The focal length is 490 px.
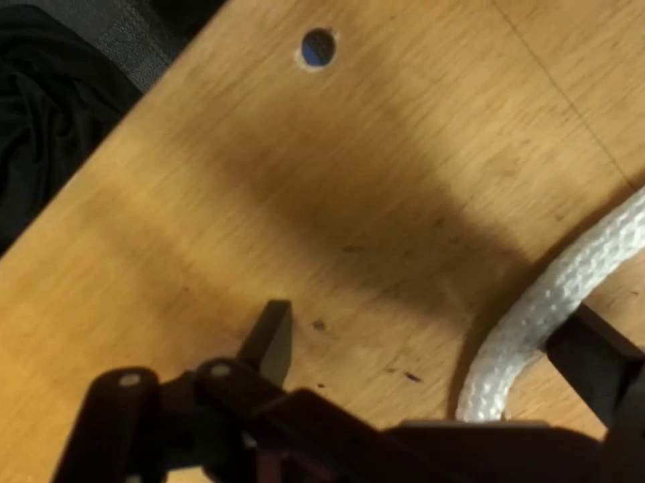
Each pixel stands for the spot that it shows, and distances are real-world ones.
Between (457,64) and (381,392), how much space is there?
0.350 feet

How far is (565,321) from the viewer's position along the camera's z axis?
149 mm

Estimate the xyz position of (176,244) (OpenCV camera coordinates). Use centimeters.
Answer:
(-4.4, 0.1, 14.7)

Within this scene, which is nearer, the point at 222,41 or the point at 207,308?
the point at 222,41

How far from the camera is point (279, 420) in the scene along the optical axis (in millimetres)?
89

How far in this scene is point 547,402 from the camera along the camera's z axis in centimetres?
17.3

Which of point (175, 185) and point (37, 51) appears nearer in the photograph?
point (175, 185)

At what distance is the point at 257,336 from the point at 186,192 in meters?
0.047

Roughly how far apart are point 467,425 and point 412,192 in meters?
0.070

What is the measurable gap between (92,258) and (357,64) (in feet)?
0.313

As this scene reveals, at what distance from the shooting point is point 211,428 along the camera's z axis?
0.113 m

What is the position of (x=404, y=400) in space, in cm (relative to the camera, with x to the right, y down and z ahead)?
(2.8, 5.5, 17.0)

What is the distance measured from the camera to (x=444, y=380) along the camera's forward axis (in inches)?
6.60

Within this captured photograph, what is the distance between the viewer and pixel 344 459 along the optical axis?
7.8cm

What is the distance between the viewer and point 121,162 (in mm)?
138

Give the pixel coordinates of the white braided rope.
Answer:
[590,260]

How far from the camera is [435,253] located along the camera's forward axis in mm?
152

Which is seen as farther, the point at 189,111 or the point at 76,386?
the point at 76,386
